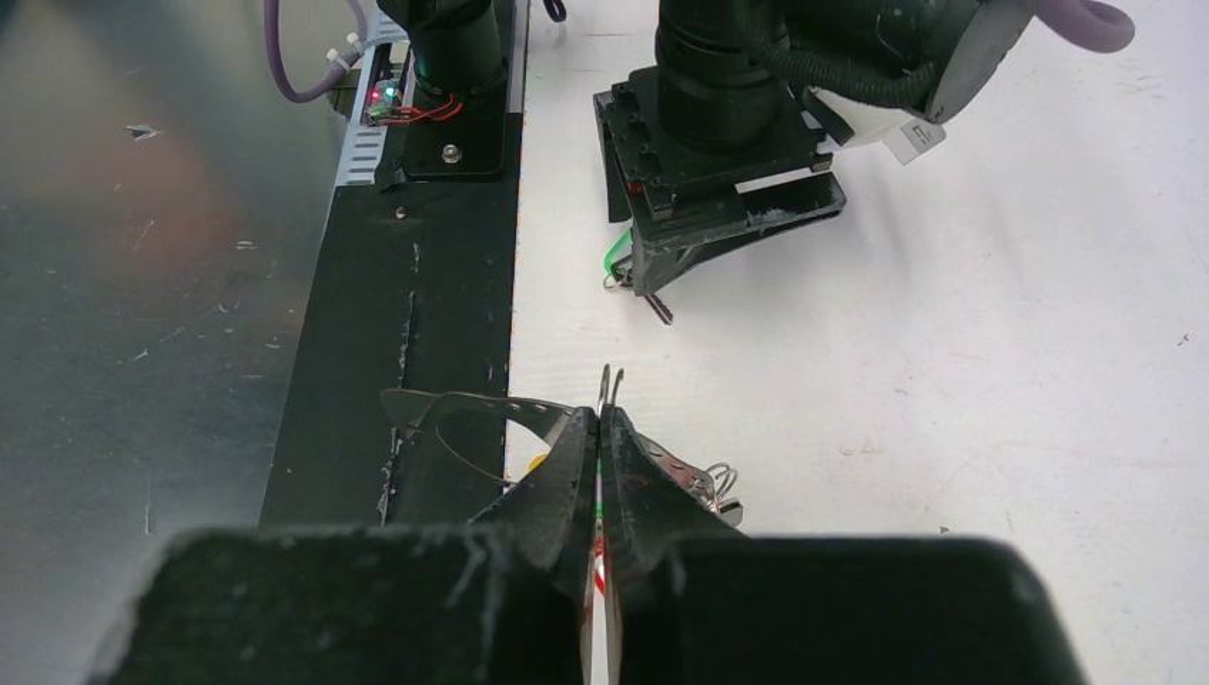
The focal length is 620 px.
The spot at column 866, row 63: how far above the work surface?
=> about 206 mm
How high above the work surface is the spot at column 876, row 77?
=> about 205 mm
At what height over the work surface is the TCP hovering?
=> about 186 mm
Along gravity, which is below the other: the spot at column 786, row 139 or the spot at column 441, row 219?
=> the spot at column 441, row 219
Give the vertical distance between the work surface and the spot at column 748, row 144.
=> about 129 mm
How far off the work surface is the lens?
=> about 328 mm
